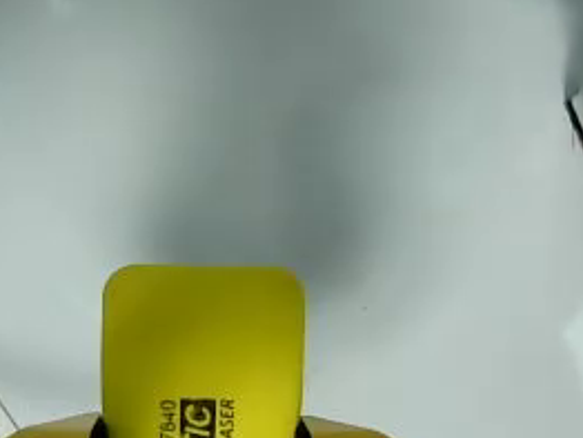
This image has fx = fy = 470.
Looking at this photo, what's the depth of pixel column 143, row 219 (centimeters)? 19.2
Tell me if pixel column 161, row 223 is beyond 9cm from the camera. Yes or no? yes
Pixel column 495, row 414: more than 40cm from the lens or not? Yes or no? no
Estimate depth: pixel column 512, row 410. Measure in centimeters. 21.7
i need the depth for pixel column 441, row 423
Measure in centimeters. 20.8
